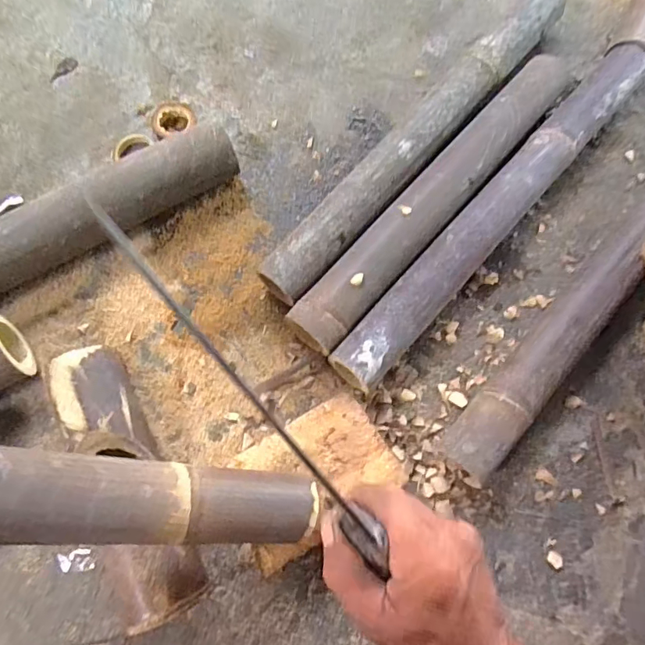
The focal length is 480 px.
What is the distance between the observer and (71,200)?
52.8cm

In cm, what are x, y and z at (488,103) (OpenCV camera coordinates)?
(21.3, -28.1, 62.0)

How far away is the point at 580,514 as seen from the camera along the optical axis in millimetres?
515

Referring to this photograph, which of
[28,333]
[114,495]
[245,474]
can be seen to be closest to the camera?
[114,495]

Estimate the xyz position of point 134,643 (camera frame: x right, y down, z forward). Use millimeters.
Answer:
(-185, 316, 476)

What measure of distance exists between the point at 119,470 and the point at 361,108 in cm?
55.0

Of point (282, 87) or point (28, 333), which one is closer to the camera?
point (28, 333)

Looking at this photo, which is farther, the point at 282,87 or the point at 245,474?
the point at 282,87

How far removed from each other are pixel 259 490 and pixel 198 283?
0.909ft

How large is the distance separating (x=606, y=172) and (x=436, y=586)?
60.5 cm

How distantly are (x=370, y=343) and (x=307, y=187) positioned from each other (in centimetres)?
24.6

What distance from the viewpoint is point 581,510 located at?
20.36 inches

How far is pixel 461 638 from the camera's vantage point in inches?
9.85

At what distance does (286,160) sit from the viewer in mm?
644

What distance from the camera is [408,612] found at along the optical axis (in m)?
0.26

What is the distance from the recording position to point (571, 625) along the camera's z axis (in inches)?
19.06

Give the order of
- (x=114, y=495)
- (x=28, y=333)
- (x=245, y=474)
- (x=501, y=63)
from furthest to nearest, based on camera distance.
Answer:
1. (x=501, y=63)
2. (x=28, y=333)
3. (x=245, y=474)
4. (x=114, y=495)

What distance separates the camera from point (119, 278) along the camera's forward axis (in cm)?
59.2

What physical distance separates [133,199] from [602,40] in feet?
2.28

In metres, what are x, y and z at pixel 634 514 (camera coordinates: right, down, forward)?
(0.333, 0.206, 0.516)

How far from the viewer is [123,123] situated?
25.68 inches

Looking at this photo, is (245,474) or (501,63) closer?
(245,474)

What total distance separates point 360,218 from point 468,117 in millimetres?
203
